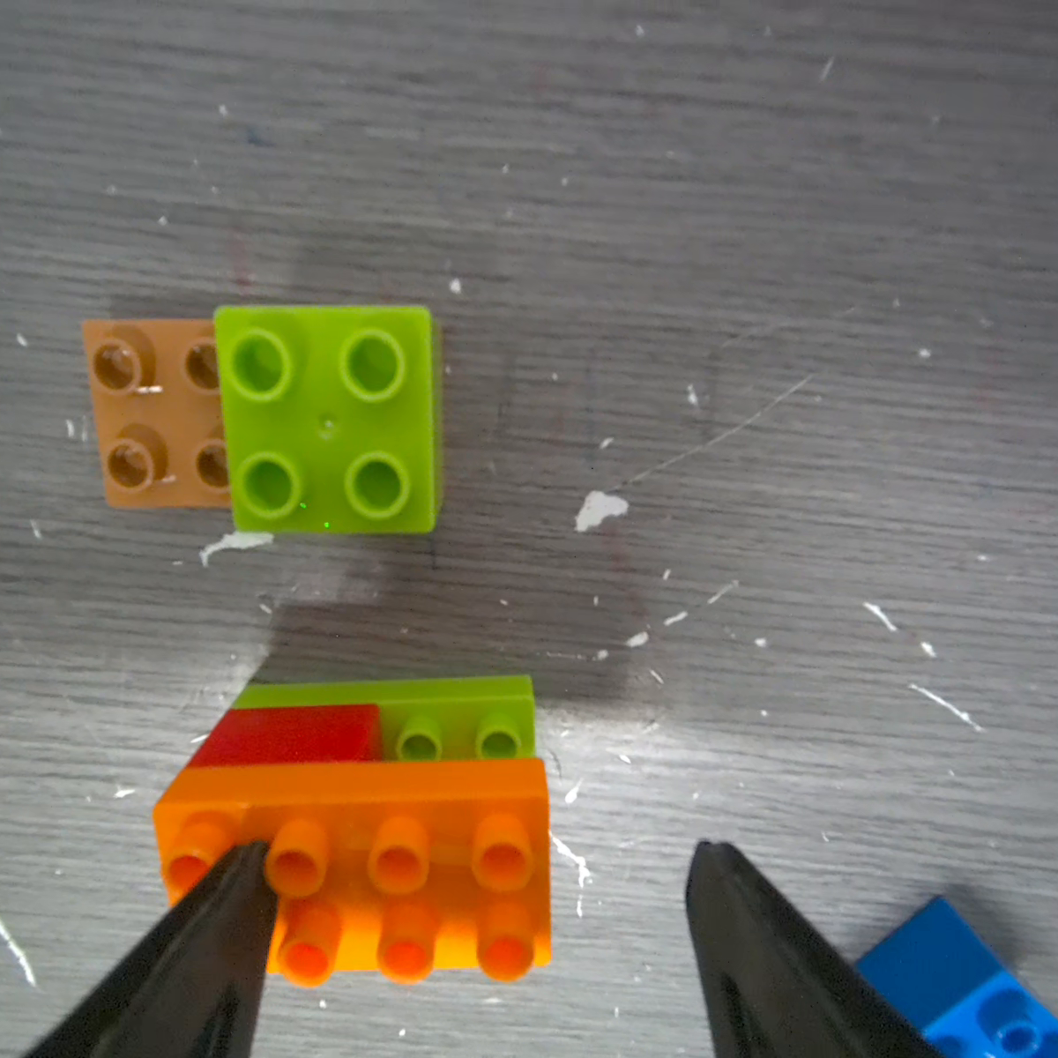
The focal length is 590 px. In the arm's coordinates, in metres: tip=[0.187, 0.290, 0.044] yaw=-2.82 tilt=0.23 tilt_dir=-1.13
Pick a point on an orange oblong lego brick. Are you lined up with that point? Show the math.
Orange oblong lego brick: pixel (408, 875)
Going straight down, the gripper lands at: (505, 869)
Error right in the picture ≈ -0.015 m
Error up in the picture ≈ 0.003 m
Picture right, in the arm's axes = (cos(yaw), sin(yaw)) = (cos(-2.82), sin(-2.82)) = (-0.949, -0.316)
Picture up, in the arm's axes = (-sin(yaw), cos(yaw)) = (0.316, -0.949)
Move = error right × picture right + error up × picture up = -0.015 × (-0.949, -0.316) + 0.003 × (0.316, -0.949) = (0.015, 0.002) m
Goal = tip + move = (0.187, 0.290) + (0.015, 0.002) = (0.202, 0.292) m
Length of the move = √(0.015² + 0.002²) = 0.015 m
Lined up (within 0.02 m)? 0.015 < 0.02, so yes
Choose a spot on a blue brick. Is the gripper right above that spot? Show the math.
Blue brick: pixel (942, 979)
Going straight down, the gripper lands at: (505, 869)
Error right in the picture ≈ 0.096 m
Error up in the picture ≈ -0.048 m
Picture right, in the arm's axes = (cos(yaw), sin(yaw)) = (cos(-2.82), sin(-2.82)) = (-0.949, -0.316)
Picture up, in the arm's axes = (-sin(yaw), cos(yaw)) = (0.316, -0.949)
Move = error right × picture right + error up × picture up = 0.096 × (-0.949, -0.316) + (-0.048) × (0.316, -0.949) = (-0.106, 0.015) m
Goal = tip + move = (0.187, 0.290) + (-0.106, 0.015) = (0.081, 0.305) m
Length of the move = √((-0.106)² + 0.015²) = 0.107 m
Lined up (within 0.02 m)? 0.107 ≥ 0.02, so no
